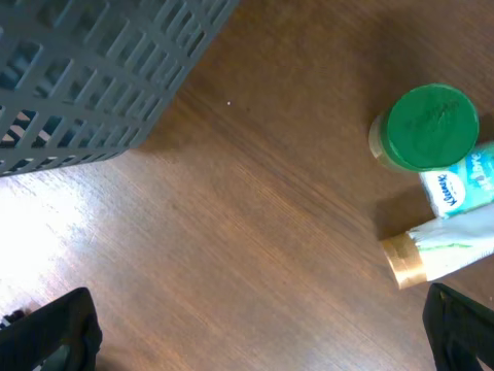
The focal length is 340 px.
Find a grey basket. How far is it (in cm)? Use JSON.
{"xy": [59, 71], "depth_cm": 18.7}
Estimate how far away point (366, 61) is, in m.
0.337
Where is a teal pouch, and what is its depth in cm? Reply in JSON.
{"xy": [480, 180], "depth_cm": 29.6}
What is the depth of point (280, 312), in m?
0.360
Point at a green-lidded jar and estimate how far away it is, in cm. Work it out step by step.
Location: (422, 134)
Endpoints: (399, 100), (453, 164)
Apparent size = √((453 − 399)² + (164 − 100)²) = 84 px
Actual size ≈ 6.3 cm
Distance from the camera = focal length × actual size ÷ apparent size = 340 × 6.3 ÷ 84 = 25.5 cm
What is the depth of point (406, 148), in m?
0.254
